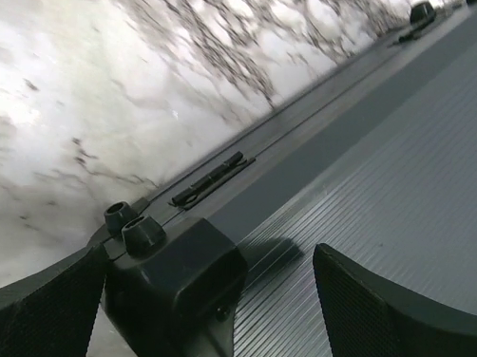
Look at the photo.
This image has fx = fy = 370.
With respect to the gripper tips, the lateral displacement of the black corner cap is 1 cm to the left.
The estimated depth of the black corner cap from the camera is 12 cm.
